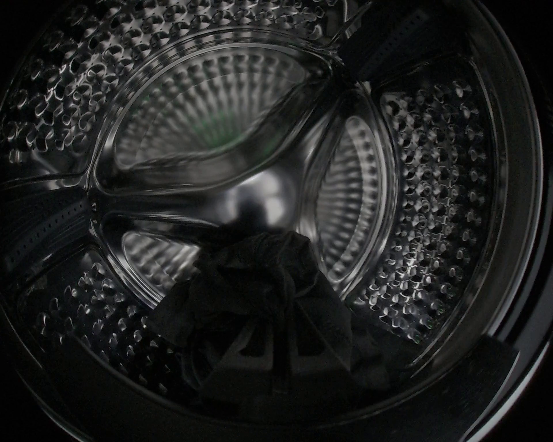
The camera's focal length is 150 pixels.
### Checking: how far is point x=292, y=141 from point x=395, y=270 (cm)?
approximately 25.8 cm

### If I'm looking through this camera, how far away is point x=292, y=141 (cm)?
approximately 15.8 cm

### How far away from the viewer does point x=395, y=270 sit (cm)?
approximately 20.5 cm

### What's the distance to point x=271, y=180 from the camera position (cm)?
approximately 15.6 cm

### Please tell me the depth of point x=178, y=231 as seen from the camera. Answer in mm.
approximately 153 mm

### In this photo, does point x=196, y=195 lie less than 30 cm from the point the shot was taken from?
yes

